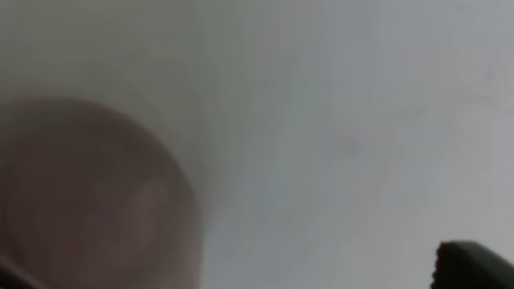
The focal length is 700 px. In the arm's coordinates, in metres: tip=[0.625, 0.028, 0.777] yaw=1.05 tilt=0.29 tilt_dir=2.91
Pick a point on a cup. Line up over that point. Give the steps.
Cup: pixel (95, 216)
Going straight down, the gripper lands at: (208, 212)
Gap right in the image ≈ -0.027 m
Gap up in the image ≈ -0.003 m
Image right, in the arm's axes = (cos(yaw), sin(yaw)) = (cos(1.05), sin(1.05)) = (0.498, 0.867)
Image up, in the arm's axes = (-sin(yaw), cos(yaw)) = (-0.867, 0.498)
Move = gap right × image right + gap up × image up = -0.027 × (0.498, 0.867) + (-0.003) × (-0.867, 0.498) = (-0.011, -0.025) m
Target = tip + move = (0.625, 0.028) + (-0.011, -0.025) = (0.614, 0.003) m
Distance to move = √((-0.011)² + (-0.025)²) = 0.027 m
Lined up to begin with (within 0.02 m)? 0.027 ≥ 0.02, so no
